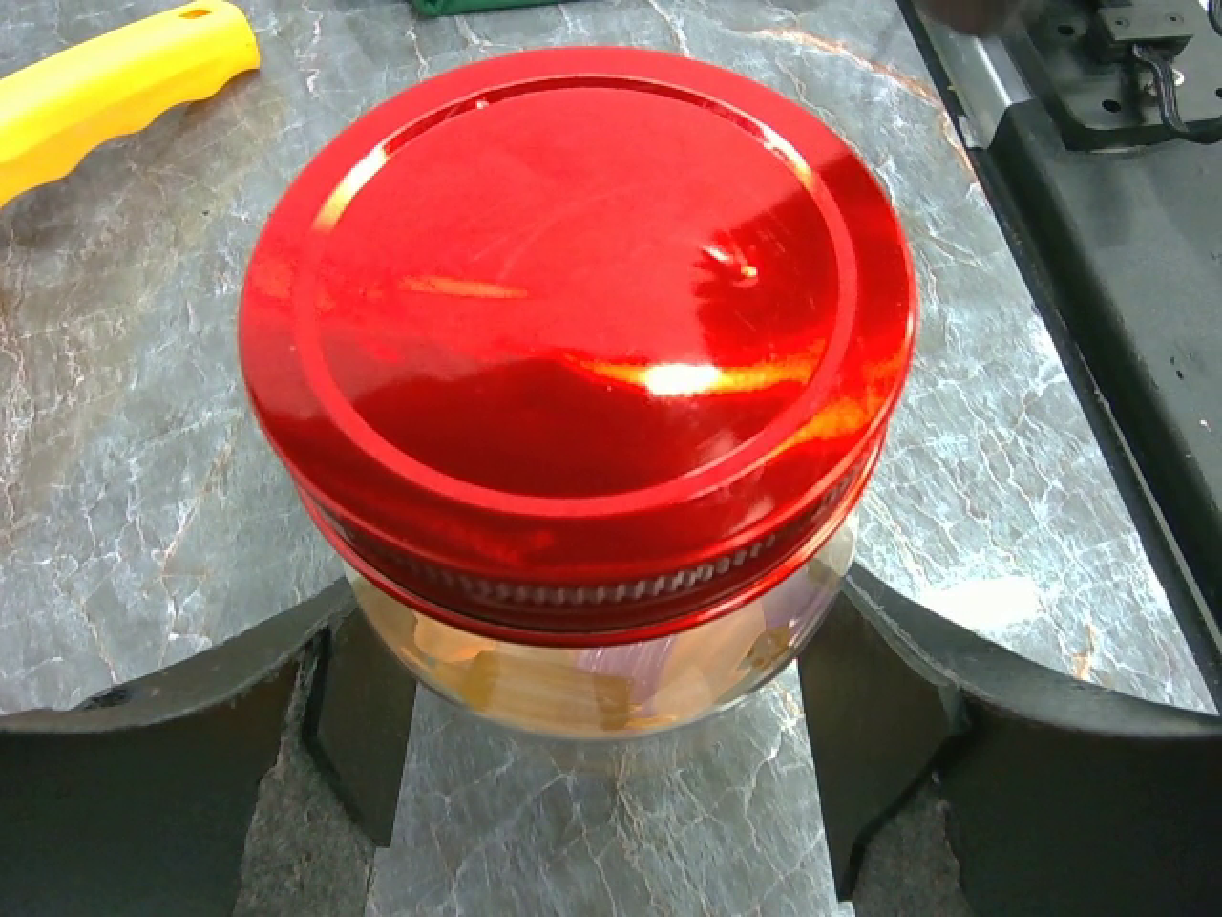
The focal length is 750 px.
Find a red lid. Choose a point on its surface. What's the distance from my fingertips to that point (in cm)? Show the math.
Where the fingertips would meet: at (614, 554), depth: about 14.9 cm
Red lid: at (579, 310), depth: about 6.7 cm
Forward = object depth - fingertip depth = 6.7 - 14.9 = -8.2 cm
Right of the fingertips: about -0.2 cm
Down from the fingertips: about -3.2 cm
Straight-line distance = sqrt(forward^2 + right^2 + down^2) = sqrt((-8.2)^2 + (-0.2)^2 + (-3.2)^2) = 8.8 cm
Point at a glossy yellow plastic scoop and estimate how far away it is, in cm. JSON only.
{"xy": [104, 86], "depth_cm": 23.2}
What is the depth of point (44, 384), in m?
0.219
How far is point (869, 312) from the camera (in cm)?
6.6
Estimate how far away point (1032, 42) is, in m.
0.266
